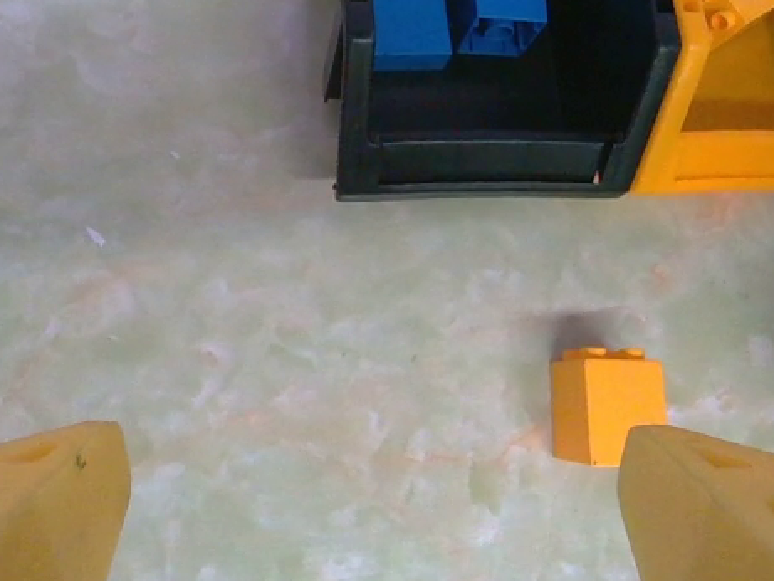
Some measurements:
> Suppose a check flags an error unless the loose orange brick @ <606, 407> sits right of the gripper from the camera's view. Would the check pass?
yes
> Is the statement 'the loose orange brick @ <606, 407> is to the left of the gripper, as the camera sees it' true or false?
false
